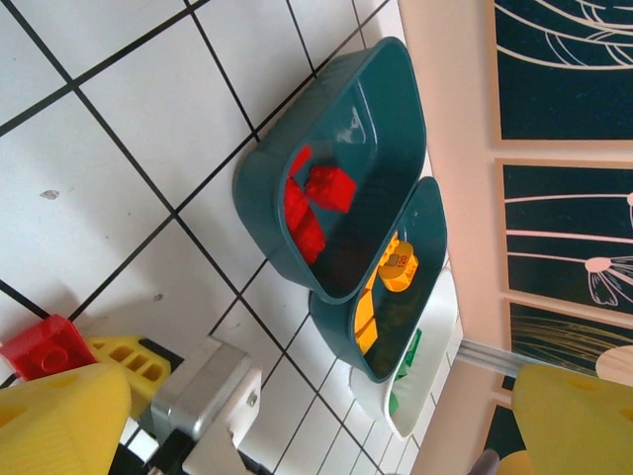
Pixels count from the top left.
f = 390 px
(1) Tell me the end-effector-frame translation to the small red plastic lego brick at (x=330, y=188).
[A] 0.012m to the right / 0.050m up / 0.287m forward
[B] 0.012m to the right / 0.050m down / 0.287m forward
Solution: [B] 0.012m to the right / 0.050m down / 0.287m forward
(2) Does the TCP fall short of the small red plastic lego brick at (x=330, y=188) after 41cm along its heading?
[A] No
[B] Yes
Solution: [A] No
